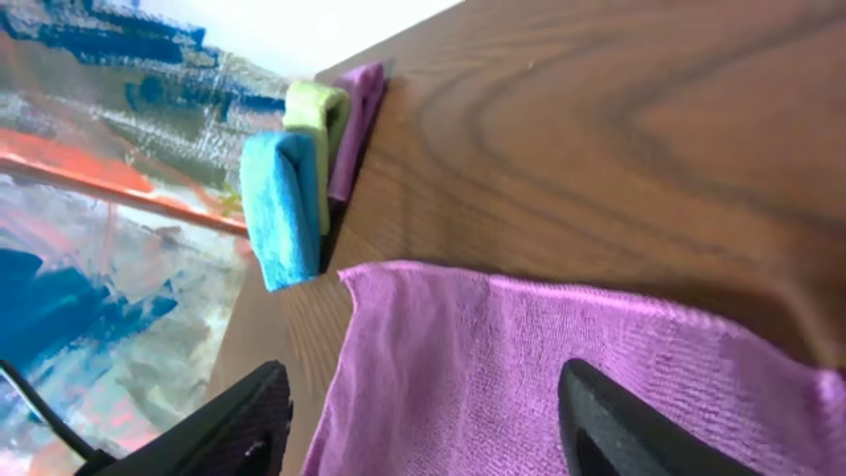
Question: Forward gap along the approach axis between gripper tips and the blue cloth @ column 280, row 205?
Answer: Roughly 12.6 inches

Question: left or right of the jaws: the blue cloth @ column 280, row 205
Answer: Left

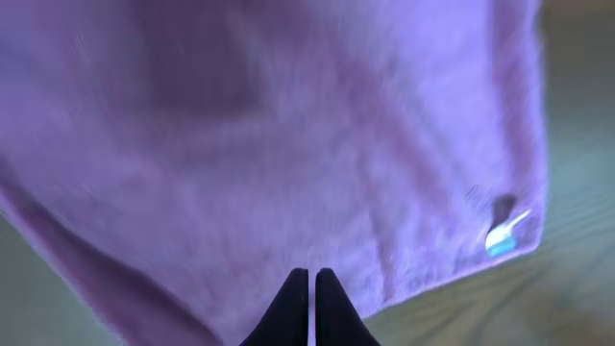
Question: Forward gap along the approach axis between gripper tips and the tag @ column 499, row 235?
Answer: Roughly 4.3 inches

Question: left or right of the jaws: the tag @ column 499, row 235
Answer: Right

